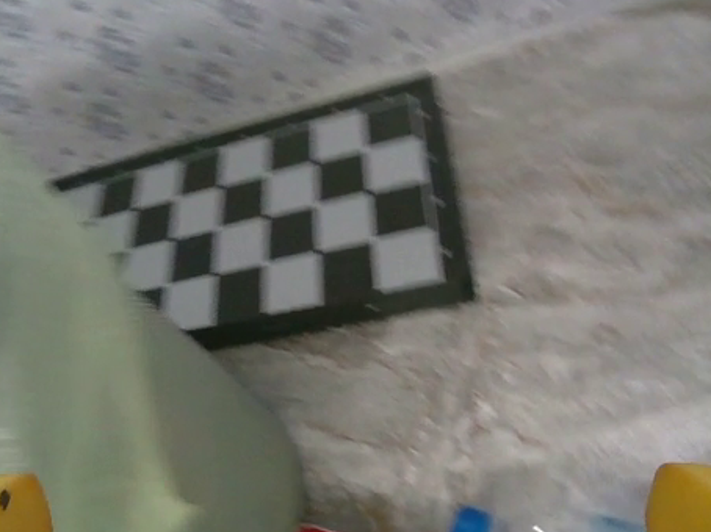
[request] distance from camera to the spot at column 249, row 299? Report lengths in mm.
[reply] 422 mm
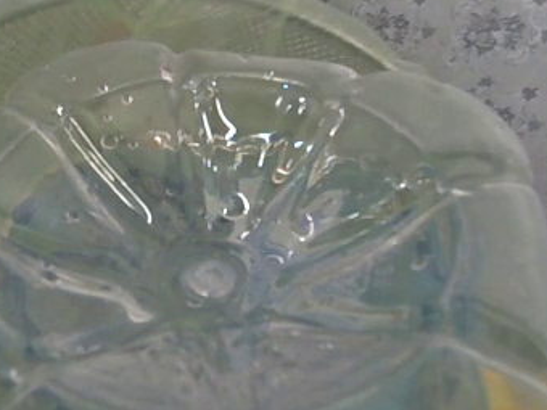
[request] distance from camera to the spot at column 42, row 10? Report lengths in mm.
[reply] 190 mm
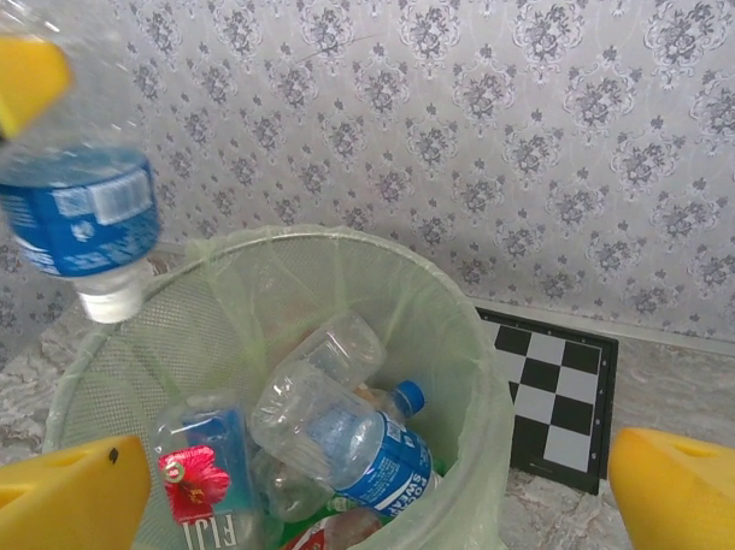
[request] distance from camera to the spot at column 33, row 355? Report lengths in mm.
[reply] 703 mm
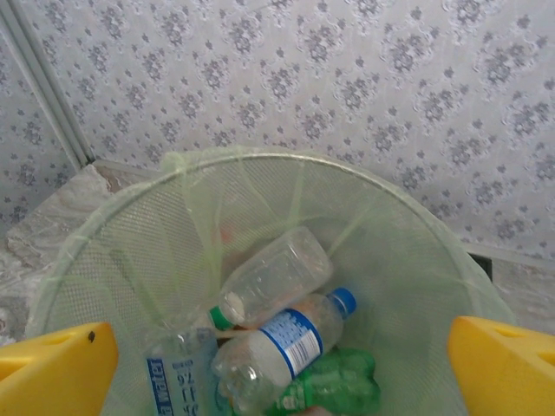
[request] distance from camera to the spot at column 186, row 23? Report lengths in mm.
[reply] 510 mm
